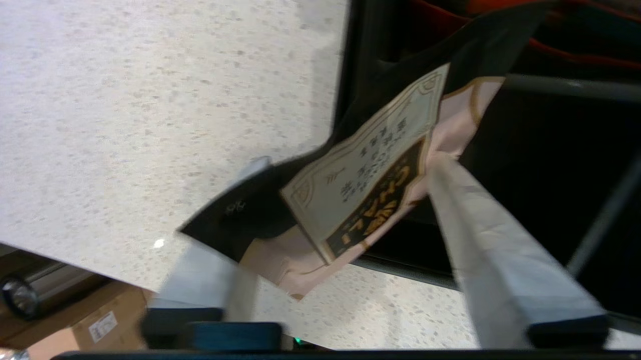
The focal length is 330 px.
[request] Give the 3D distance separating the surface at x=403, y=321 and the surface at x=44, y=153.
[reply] About 30.9 cm
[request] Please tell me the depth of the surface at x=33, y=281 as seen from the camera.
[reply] About 132.6 cm
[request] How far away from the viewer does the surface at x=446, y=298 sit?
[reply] About 20.2 cm
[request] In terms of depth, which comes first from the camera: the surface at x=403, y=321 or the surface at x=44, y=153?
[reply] The surface at x=403, y=321
